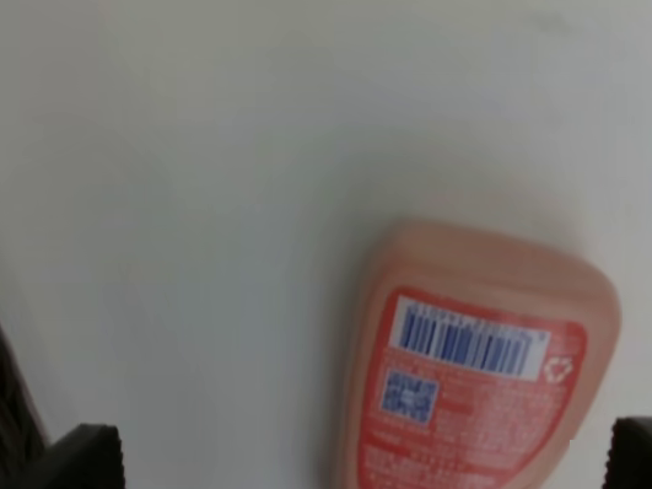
Q1. How far is point <106, 155> to the bottle seen at <469, 398>?
A. 0.023 metres
B. 0.102 metres
C. 0.062 metres
D. 0.038 metres
A1. B.

Q2. Can you estimate how far point <402, 367> is from point <388, 219>?
A. 0.036 metres
B. 0.021 metres
A2. A.

Q3. How far away from the viewer does point <14, 106> sit?
A. 0.093 metres
B. 0.048 metres
C. 0.180 metres
D. 0.025 metres
A3. C.

Q4. What distance is the bottle seen at <469, 398> from the camera at?
A. 0.035 metres
B. 0.160 metres
C. 0.075 metres
D. 0.017 metres
A4. B.

Q5. What's the distance to point <402, 367> from the camera position?
A. 0.167 metres
B. 0.272 metres
A5. A.

